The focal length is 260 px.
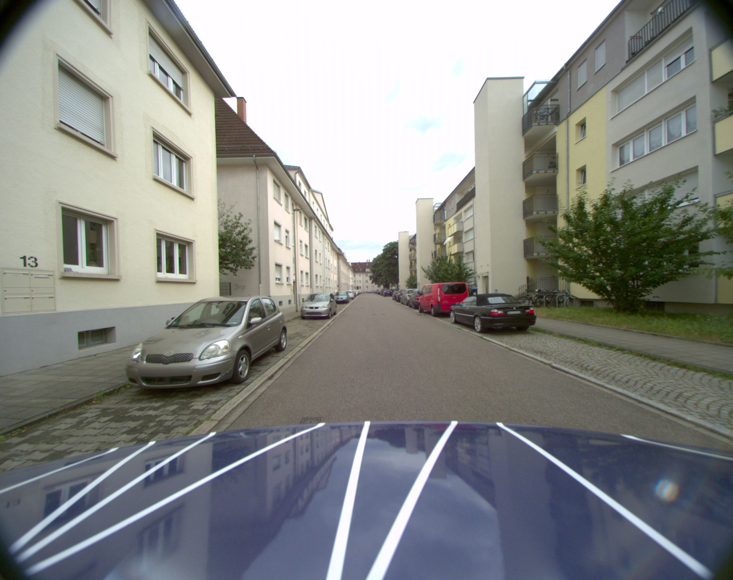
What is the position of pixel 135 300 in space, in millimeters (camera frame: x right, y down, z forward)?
(-6378, 203, 7049)

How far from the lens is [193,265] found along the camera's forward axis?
9413 mm

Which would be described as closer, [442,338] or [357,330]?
[442,338]

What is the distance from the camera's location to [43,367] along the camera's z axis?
16.3 ft

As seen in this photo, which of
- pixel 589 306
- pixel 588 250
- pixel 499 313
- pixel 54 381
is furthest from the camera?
pixel 589 306

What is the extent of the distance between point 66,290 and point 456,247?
3495 centimetres

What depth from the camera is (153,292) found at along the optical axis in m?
7.68

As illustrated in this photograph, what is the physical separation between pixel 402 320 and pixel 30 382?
12.0m

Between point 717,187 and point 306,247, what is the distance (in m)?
28.3

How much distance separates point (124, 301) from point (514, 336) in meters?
11.7

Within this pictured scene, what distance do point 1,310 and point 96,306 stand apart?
1.56m

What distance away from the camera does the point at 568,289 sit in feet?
53.6

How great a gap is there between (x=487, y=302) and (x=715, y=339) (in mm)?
5068

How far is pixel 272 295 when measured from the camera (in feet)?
58.1

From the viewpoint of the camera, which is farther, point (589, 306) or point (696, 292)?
point (589, 306)

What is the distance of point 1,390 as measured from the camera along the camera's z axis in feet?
14.0

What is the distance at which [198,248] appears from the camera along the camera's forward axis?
31.8ft

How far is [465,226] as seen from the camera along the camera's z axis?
3335 centimetres

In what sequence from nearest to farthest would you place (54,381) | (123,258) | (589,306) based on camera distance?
(54,381) → (123,258) → (589,306)

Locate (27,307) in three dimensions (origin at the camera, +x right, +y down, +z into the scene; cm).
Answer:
(-636, 28, 480)

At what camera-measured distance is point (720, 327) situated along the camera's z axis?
259 inches

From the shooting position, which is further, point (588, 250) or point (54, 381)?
point (588, 250)

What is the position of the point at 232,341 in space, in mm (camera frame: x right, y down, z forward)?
(-2282, 823, 4349)
